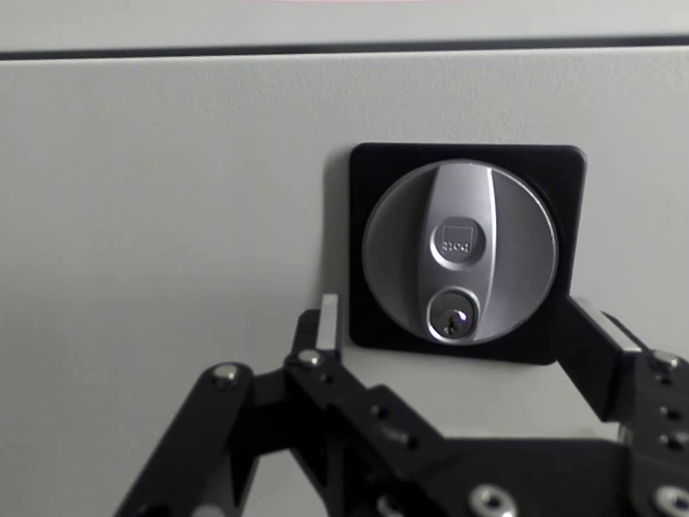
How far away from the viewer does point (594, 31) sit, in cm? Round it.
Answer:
18 cm
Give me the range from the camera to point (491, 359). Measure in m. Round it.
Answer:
0.21 m
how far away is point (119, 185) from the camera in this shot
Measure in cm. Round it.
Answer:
23 cm
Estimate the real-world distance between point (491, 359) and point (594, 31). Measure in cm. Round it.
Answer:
14 cm
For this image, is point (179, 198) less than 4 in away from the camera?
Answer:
No
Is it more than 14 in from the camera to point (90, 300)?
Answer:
No
